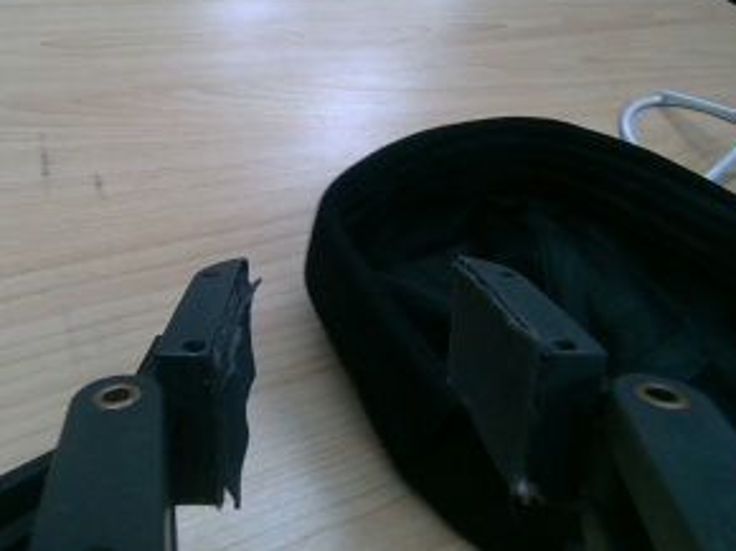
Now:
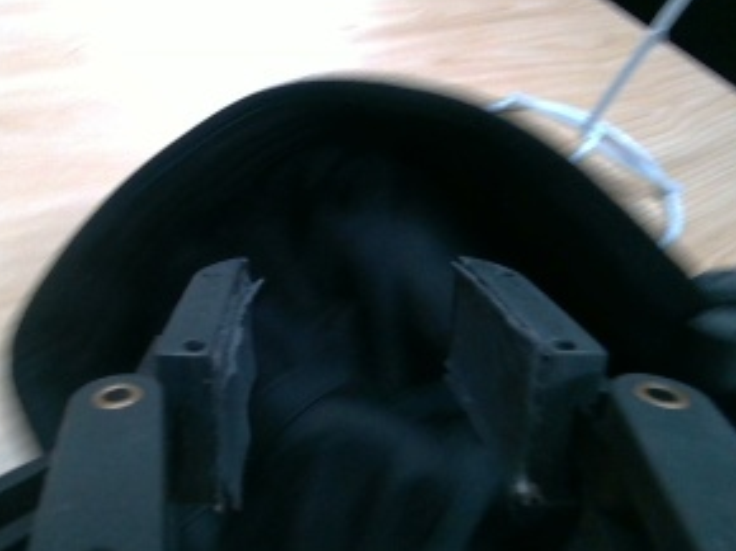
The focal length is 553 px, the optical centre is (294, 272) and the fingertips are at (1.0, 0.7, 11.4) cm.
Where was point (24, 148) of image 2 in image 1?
[230, 108]
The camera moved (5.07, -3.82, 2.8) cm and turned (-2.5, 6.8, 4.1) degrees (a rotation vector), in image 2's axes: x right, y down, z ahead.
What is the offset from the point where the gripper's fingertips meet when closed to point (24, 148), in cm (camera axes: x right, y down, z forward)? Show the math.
In image 1: (230, 108)
Lens distortion: small
Corrected for the turn = (230, 108) rotated by (2.5, -6.8, -4.1) degrees = (148, 85)
Disparity in x = 148 - 24 = 124 px
Pixels from centre = 148 - 294 = -146 px
Depth = (focal length * move right - pixels from centre * move ahead) / disparity = (553 * 5.07 - (-146) * 2.8) / 124 = (2803.71 - (-408.8)) / 124 = 3212.51 / 124 = 25.9 cm
Right of the camera ~ -12.8 cm
Down from the camera ~ -5.8 cm
From the fingertips = (right, down, depth) - fingertips = (-12.8, -5.8, 25.9) - (1.0, 0.7, 11.4) = (-13.8, -6.5, 14.5) cm
Between the fingers? no
